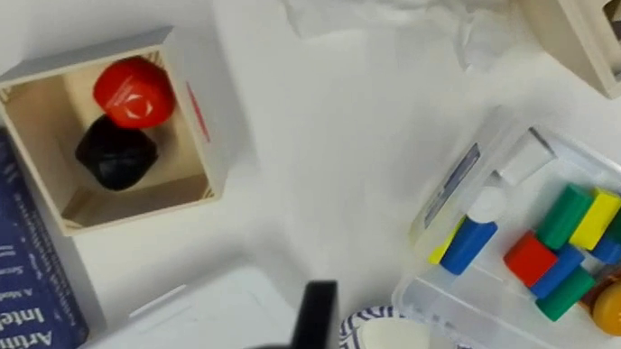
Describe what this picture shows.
A view from above of a white surface holding a wooden box with a red and a black object inside, a clear plastic container of colourful blocks, a dark blue book and a few other items.
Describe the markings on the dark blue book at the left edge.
White printed lettering
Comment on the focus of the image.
The image is somewhat soft and blurry.
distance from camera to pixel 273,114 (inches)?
About 23.6 in.
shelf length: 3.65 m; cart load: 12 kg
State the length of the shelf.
The shelf is 3.65 m long.
